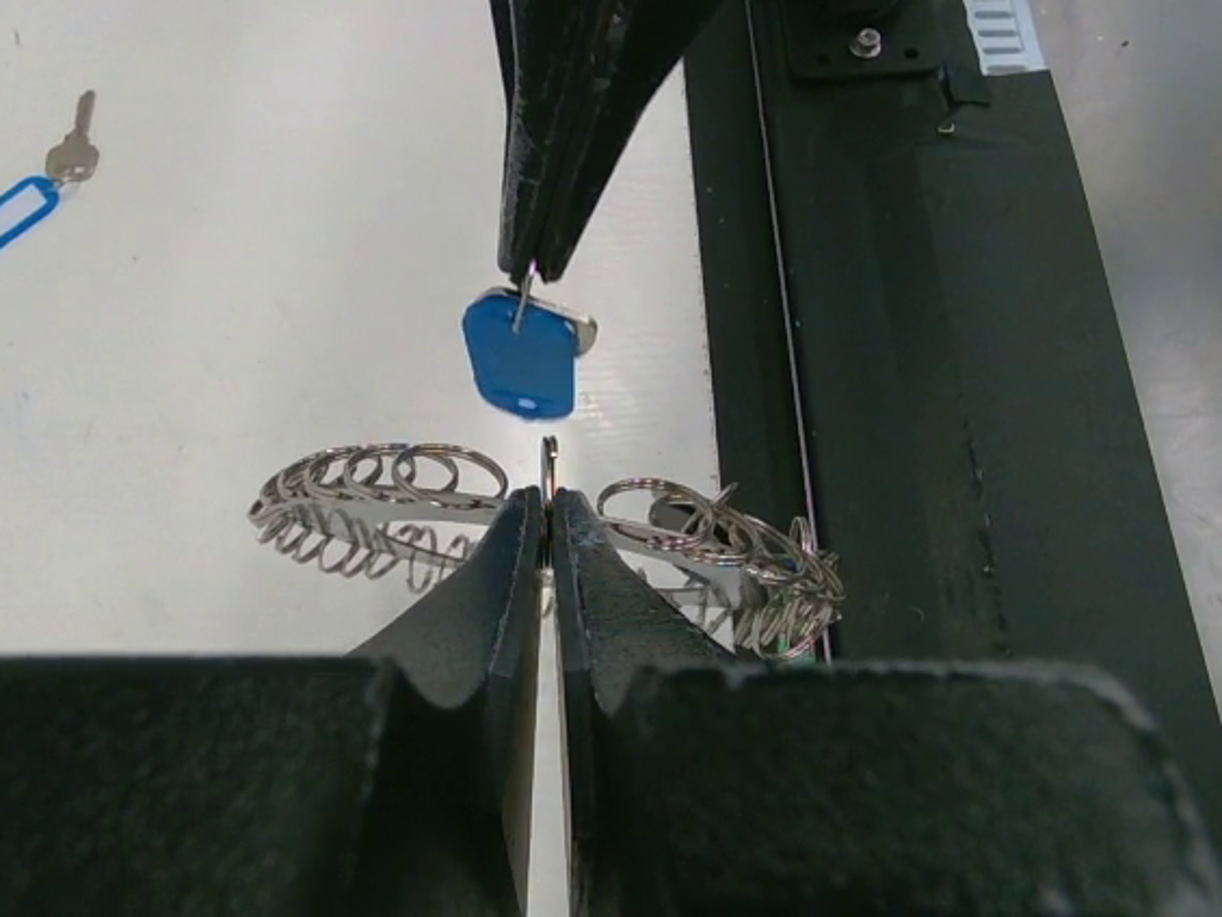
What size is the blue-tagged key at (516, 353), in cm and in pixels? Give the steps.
Physical span ≈ 2.3 cm
Edge pixels: (466, 335), (574, 374)
Span in the image = √((574 - 466)² + (374 - 335)²) = 115 px
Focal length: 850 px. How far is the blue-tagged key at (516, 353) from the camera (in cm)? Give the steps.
Distance = focal length × physical span / span in the image = 850 × 2.3 / 115 = 17.0 cm
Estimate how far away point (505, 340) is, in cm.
16.6
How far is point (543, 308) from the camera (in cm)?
16.1
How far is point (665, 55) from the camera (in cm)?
11.6
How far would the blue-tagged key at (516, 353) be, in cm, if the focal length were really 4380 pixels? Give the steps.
Distance = focal length × physical span / span in the image = 4380 × 2.3 / 115 = 87.6 cm
